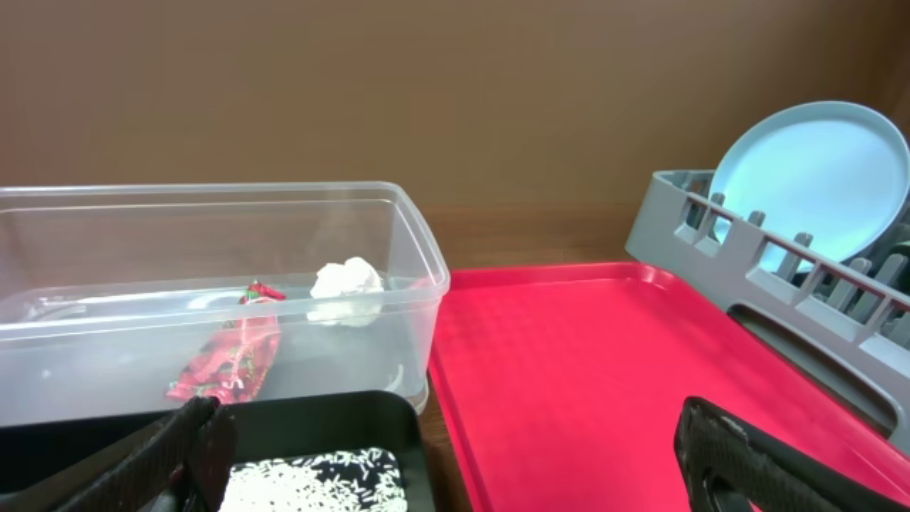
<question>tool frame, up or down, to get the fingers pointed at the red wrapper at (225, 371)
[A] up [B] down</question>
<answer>B</answer>
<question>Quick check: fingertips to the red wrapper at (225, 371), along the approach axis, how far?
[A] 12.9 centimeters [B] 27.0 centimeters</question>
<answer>A</answer>
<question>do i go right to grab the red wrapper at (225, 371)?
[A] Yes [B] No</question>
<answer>B</answer>
